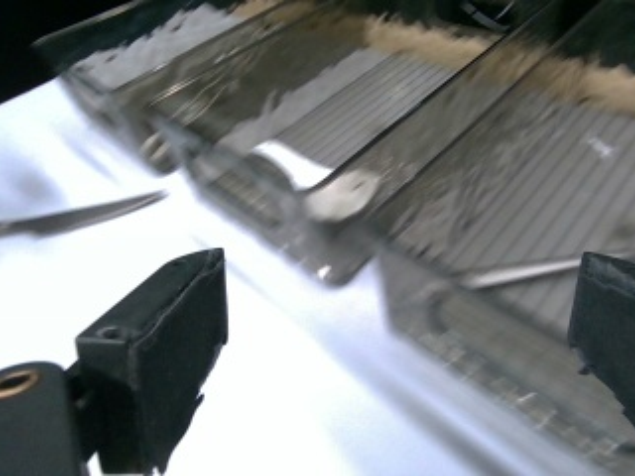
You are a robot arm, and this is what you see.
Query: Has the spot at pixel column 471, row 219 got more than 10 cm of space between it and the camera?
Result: yes
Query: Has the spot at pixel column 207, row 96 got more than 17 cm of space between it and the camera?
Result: yes
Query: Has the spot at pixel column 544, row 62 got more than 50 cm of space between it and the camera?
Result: no
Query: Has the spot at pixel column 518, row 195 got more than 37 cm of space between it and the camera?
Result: no
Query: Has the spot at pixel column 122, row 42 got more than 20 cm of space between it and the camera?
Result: yes
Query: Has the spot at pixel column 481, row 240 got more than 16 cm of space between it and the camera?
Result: yes
